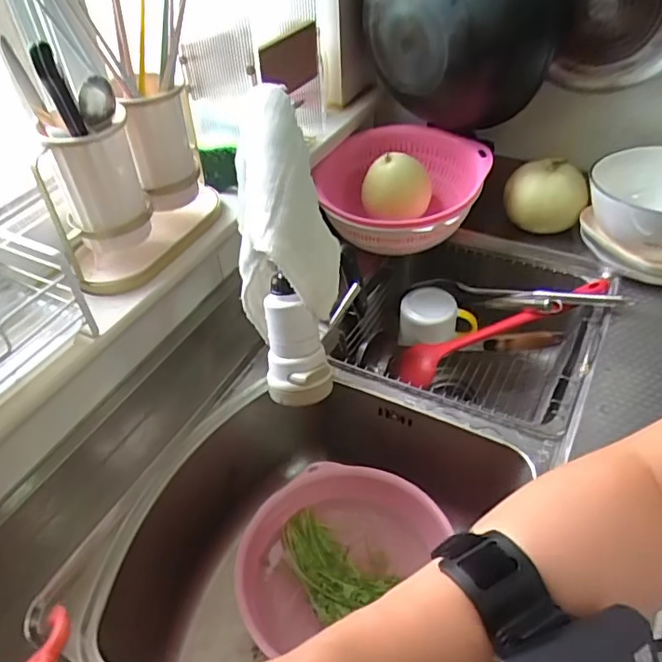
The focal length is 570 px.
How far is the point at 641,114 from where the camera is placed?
2.573ft

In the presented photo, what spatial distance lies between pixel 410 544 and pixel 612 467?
45.9cm

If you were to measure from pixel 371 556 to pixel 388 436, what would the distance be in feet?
0.496

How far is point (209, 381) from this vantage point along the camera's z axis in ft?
2.874

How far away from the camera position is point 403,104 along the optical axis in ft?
2.807

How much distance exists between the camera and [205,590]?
27.60 inches

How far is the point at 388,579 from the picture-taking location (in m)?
0.670

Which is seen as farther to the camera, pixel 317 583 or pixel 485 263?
pixel 485 263

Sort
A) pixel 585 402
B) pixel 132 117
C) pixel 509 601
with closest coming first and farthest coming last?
pixel 509 601
pixel 132 117
pixel 585 402

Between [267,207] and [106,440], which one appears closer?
[267,207]

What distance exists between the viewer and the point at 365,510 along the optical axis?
2.436 ft

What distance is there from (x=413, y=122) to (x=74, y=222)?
52.8 cm

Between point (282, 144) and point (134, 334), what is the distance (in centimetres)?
34.5

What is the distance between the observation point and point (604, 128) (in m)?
0.809

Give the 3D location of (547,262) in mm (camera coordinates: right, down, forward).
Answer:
(315, -100, 837)

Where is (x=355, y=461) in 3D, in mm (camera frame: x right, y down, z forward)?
(33, 181, 781)

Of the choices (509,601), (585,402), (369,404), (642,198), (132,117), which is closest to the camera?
(509,601)

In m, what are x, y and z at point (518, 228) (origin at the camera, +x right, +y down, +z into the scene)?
(0.280, -0.153, 0.864)

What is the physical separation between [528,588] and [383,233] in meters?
0.577

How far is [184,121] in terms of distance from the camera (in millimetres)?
634

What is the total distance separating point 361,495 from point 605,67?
62.1cm

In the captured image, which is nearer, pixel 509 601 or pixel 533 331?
pixel 509 601

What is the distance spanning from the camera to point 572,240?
839 millimetres
